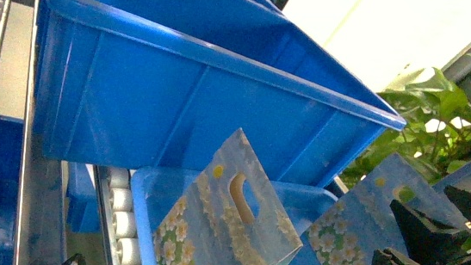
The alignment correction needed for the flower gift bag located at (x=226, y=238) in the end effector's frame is 1 centimetre right and 10 centimetres down.
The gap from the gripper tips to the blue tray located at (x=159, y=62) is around 25 centimetres.
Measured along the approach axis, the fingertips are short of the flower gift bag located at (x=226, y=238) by 13 centimetres.
